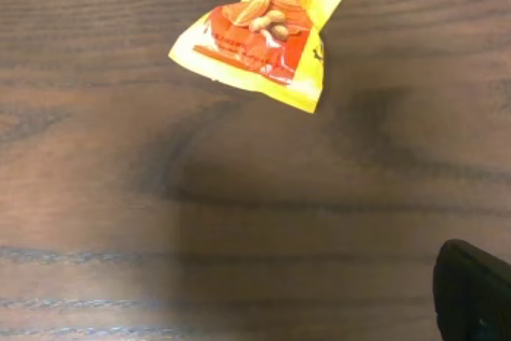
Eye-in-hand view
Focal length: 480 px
Query: In the left-right direction, how far is the yellow-orange packet at (252, 43) from the fingers?
Result: right 2.2 cm
Query: How far is the yellow-orange packet at (252, 43) beyond where the jaws currently end, along the gripper axis?
Result: 11.8 cm
